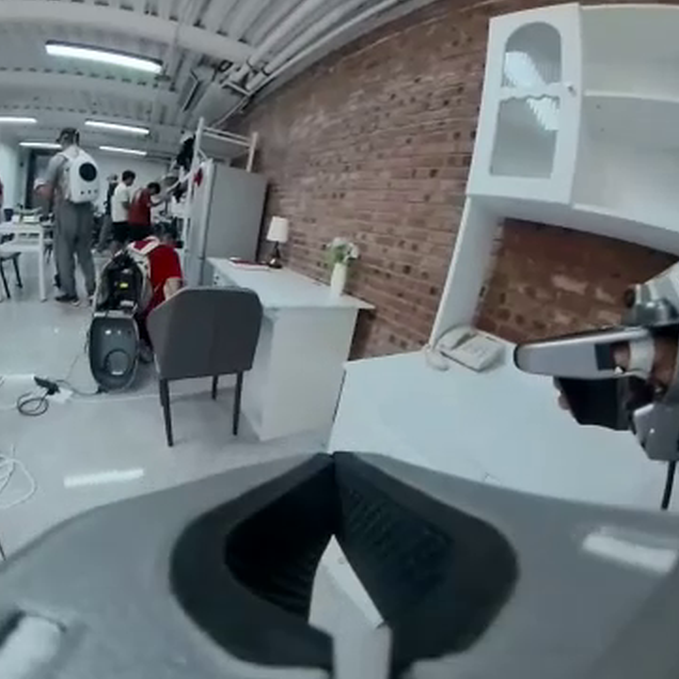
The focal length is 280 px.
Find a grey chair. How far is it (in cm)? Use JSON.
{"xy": [202, 333], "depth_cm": 95.1}
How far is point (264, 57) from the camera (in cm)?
190.3
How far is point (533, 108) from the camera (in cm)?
56.8
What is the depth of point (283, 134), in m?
2.318
